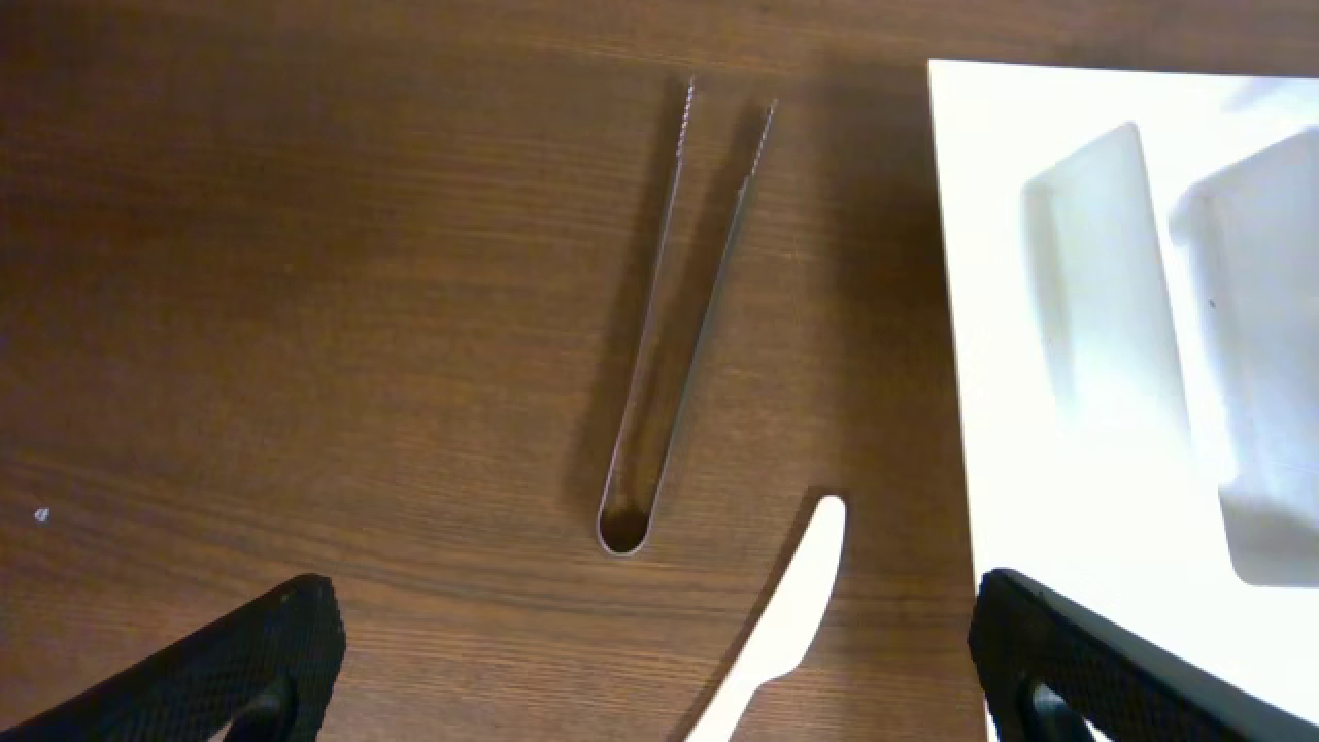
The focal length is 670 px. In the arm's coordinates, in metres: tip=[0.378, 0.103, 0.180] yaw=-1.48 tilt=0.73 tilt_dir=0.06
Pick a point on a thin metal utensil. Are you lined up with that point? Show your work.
Thin metal utensil: pixel (633, 534)
Going straight down, the gripper lands at: (646, 577)
Offset right in the picture ~ -0.006 m
Offset up in the picture ~ 0.017 m
Picture right, in the arm's axes = (cos(yaw), sin(yaw)) = (cos(-1.48), sin(-1.48)) = (0.091, -0.996)
Picture up, in the arm's axes = (-sin(yaw), cos(yaw)) = (0.996, 0.091)
Move = offset right * picture right + offset up * picture up = -0.006 * (0.091, -0.996) + 0.017 * (0.996, 0.091) = (0.016, 0.008) m
Goal = tip + move = (0.378, 0.103) + (0.016, 0.008) = (0.394, 0.111) m
Length of the move = sqrt(0.016**2 + 0.008**2) = 0.018 m
Lined up (within 0.02 m)? 0.018 < 0.02, so yes
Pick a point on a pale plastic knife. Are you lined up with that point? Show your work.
Pale plastic knife: pixel (780, 637)
Going straight down, the gripper lands at: (646, 577)
Offset right in the picture ~ 0.055 m
Offset up in the picture ~ -0.024 m
Picture right, in the arm's axes = (cos(yaw), sin(yaw)) = (cos(-1.48), sin(-1.48)) = (0.091, -0.996)
Picture up, in the arm's axes = (-sin(yaw), cos(yaw)) = (0.996, 0.091)
Move = offset right * picture right + offset up * picture up = 0.055 * (0.091, -0.996) + (-0.024) * (0.996, 0.091) = (-0.019, -0.057) m
Goal = tip + move = (0.378, 0.103) + (-0.019, -0.057) = (0.359, 0.046) m
Length of the move = sqrt((-0.019)**2 + (-0.057)**2) = 0.060 m
Lined up (within 0.02 m)? 0.060 >= 0.02, so no
